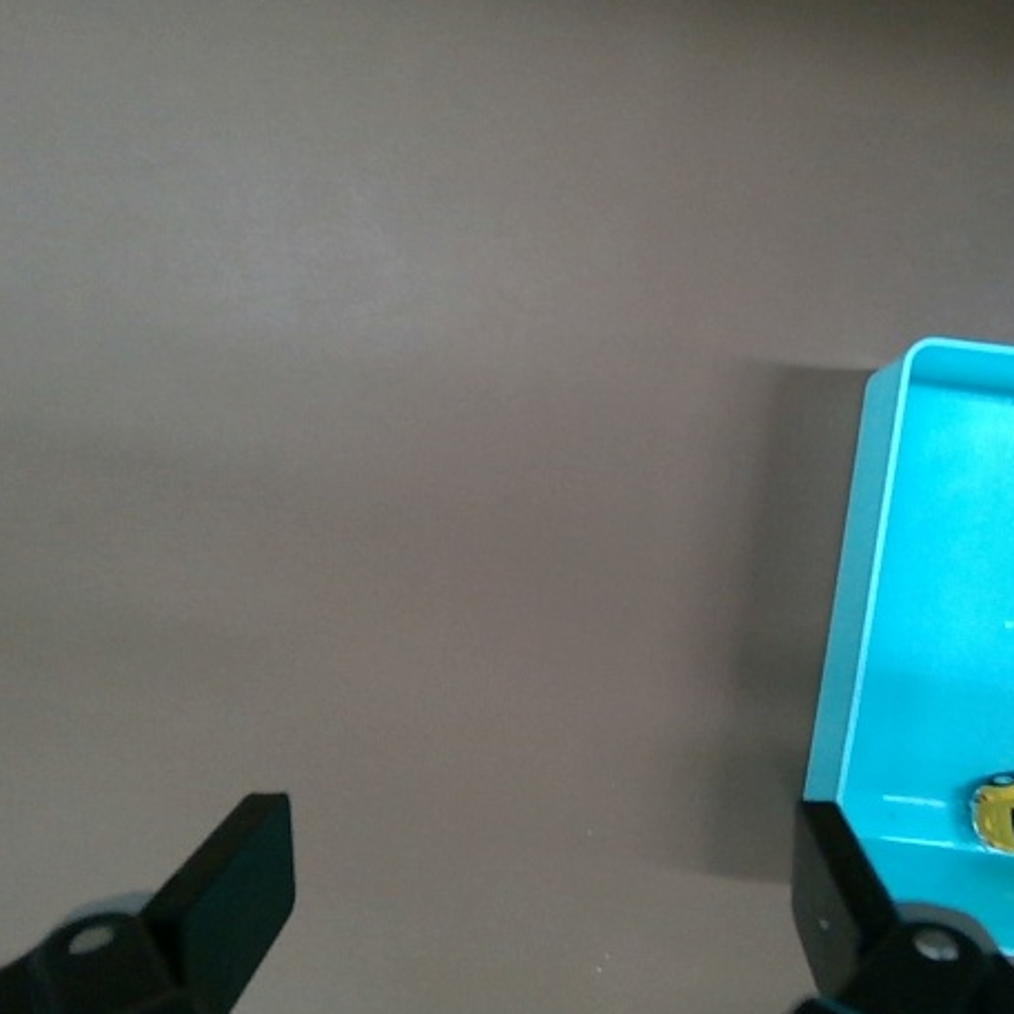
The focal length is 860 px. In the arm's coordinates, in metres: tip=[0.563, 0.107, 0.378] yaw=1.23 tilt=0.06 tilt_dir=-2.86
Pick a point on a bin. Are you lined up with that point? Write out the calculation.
Bin: pixel (859, 571)
Spot straight below the gripper: (605, 561)
Offset right in the image ≈ 0.143 m
Offset up in the image ≈ 0.002 m
Image right, in the arm's axes = (cos(yaw), sin(yaw)) = (cos(1.23), sin(1.23)) = (0.334, 0.942)
Image up, in the arm's axes = (-sin(yaw), cos(yaw)) = (-0.942, 0.334)
Move = offset right · image right + offset up · image up = 0.143 · (0.334, 0.942) + 0.002 · (-0.942, 0.334) = (0.046, 0.135) m
Goal = tip + move = (0.563, 0.107) + (0.046, 0.135) = (0.609, 0.242) m
Length of the move = √(0.046² + 0.135²) = 0.143 m
Lined up (within 0.02 m)? 0.143 ≥ 0.02, so no
